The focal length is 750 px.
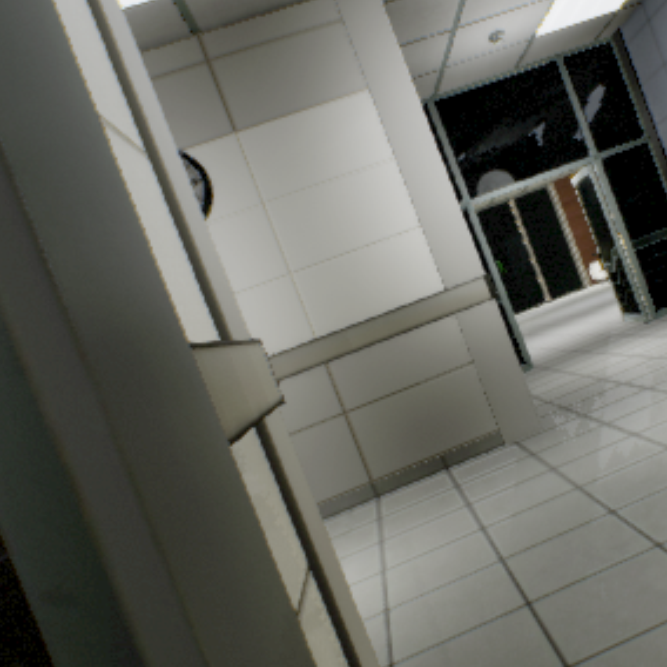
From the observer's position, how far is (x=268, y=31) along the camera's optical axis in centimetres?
516

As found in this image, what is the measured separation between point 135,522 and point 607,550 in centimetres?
235

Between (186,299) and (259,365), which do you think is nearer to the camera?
(186,299)

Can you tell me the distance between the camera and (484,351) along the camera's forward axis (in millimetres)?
5068

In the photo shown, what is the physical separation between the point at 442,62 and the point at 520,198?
585 inches

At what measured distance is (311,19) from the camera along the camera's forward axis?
16.9 feet

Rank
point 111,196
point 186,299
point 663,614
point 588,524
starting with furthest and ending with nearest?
point 588,524
point 663,614
point 186,299
point 111,196

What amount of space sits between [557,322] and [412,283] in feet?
28.5

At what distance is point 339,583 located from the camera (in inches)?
75.4

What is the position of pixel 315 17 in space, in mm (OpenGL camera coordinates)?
(-79, 2137, -5150)

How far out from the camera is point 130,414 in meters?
0.75

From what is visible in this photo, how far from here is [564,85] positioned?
27.3ft

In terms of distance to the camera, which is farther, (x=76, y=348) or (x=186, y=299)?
(x=186, y=299)

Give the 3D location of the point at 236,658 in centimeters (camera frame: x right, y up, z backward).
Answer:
(-9, -32, -77)

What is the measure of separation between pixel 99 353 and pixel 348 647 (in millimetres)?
1275

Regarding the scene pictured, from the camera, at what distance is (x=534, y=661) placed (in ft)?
6.97

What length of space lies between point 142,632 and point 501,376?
456cm

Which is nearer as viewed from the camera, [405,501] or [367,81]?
[405,501]

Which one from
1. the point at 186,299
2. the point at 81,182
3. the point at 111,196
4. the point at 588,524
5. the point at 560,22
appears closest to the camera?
the point at 81,182

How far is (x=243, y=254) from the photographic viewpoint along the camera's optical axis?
5173 mm

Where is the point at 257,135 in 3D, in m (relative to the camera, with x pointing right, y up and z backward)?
(-0.46, 1.33, -5.17)

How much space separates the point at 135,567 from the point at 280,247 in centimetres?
453

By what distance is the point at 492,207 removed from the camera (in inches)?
846
